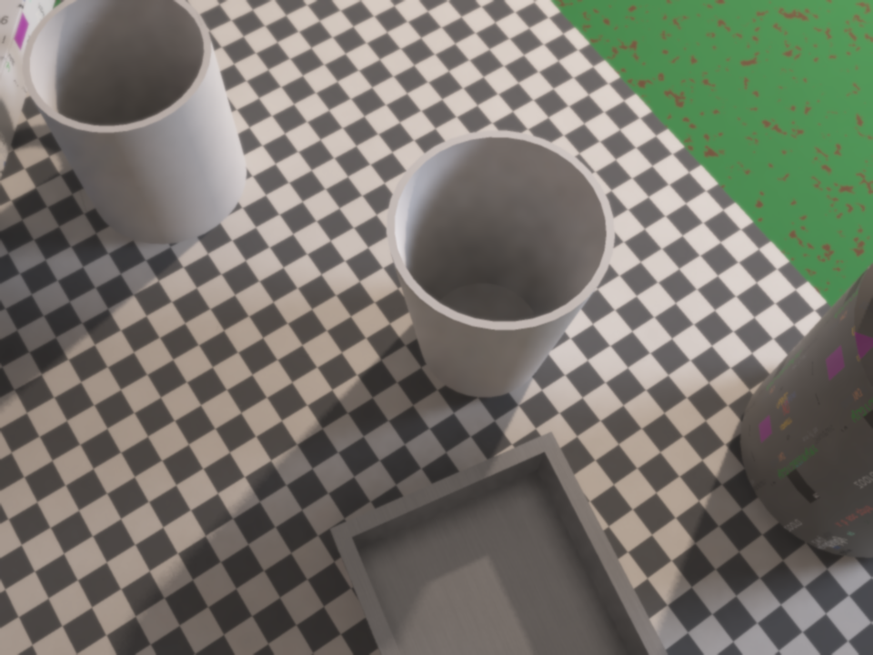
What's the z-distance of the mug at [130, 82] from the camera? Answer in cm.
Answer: The z-distance from the camera to the mug at [130, 82] is 46.1 cm.
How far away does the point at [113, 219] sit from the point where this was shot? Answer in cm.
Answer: The point at [113, 219] sits 45.1 cm from the camera.
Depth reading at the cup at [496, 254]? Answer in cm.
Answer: The cup at [496, 254] sits 43.2 cm from the camera.
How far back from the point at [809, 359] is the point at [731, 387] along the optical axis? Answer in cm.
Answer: Seen from the camera, the point at [731, 387] lies further off than the point at [809, 359] by about 8.8 cm.
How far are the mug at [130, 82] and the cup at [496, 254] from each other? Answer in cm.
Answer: A straight line from the mug at [130, 82] to the cup at [496, 254] would be 19.3 cm long.
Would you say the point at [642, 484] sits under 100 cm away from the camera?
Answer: Yep
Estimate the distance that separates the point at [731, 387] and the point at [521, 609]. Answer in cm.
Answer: The distance separating the point at [731, 387] and the point at [521, 609] is roughly 13.9 cm.
